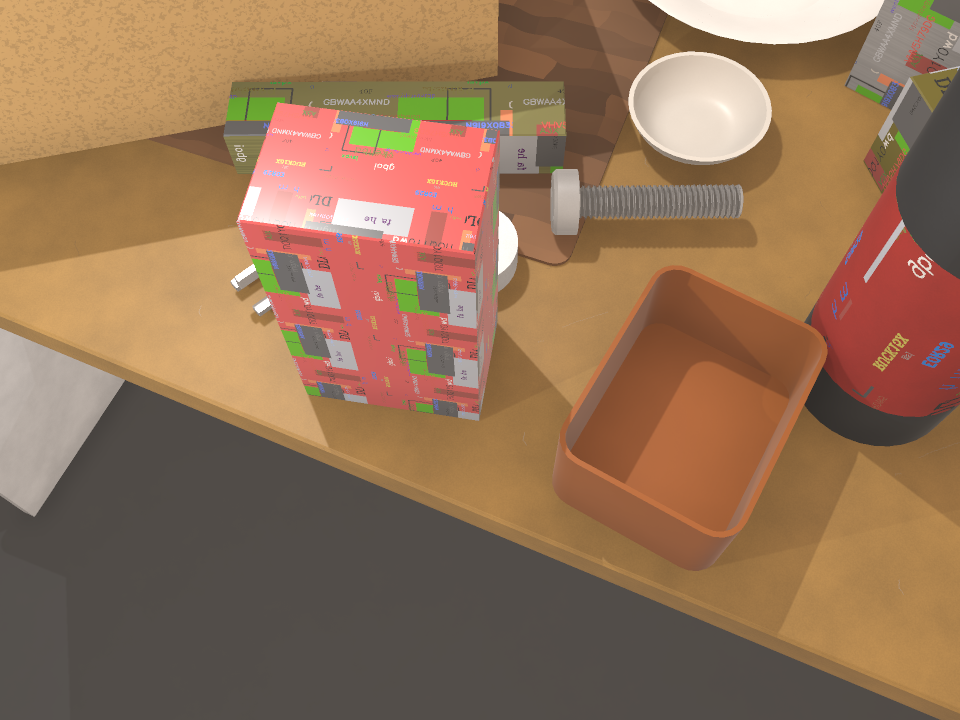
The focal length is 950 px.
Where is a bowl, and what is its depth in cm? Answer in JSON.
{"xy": [699, 107], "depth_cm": 60.5}
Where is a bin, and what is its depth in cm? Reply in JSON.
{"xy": [686, 416], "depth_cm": 51.0}
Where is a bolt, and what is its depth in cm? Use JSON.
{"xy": [636, 201], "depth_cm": 54.3}
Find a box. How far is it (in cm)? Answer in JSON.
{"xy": [379, 254], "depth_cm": 37.8}
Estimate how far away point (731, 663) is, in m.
1.338
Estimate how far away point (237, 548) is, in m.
1.419
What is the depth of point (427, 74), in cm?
60.6
